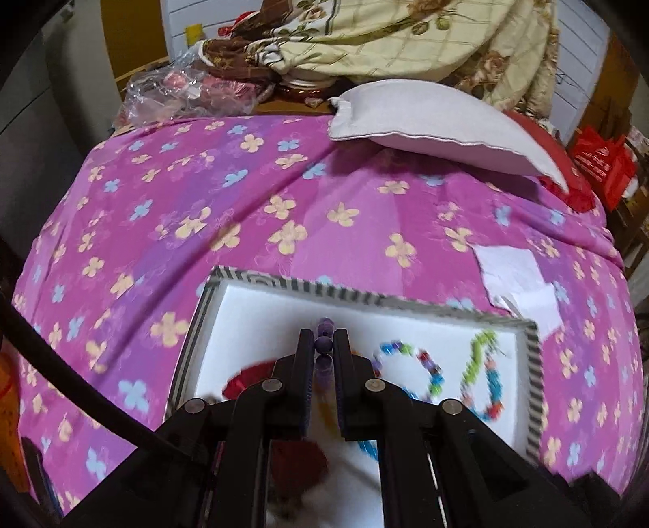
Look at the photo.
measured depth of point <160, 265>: 22.0 cm.
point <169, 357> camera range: 19.8 cm.
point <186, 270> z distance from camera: 23.7 cm.
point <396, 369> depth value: 20.2 cm.
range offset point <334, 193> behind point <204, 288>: 9.9 cm.
